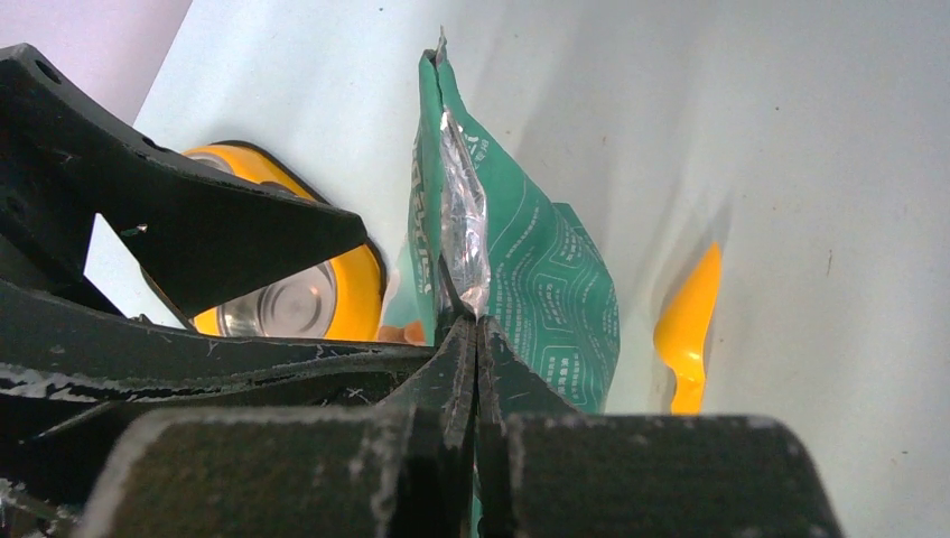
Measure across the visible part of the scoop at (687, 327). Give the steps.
True size ≈ 4.1 cm
Endpoints: (657, 323), (707, 330)
Apparent size = √((707 − 657)² + (330 − 323)²) = 50 px
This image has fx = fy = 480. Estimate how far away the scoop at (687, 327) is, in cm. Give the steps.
Distance from the camera = focal length × true size / apparent size = 480 × 4.1 / 50 = 39.4 cm
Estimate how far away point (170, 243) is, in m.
0.172
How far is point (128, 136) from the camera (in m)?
0.153
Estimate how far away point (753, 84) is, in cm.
49.4
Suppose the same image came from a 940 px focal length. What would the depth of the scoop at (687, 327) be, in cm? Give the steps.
Distance from the camera = focal length × true size / apparent size = 940 × 4.1 / 50 = 77.1 cm
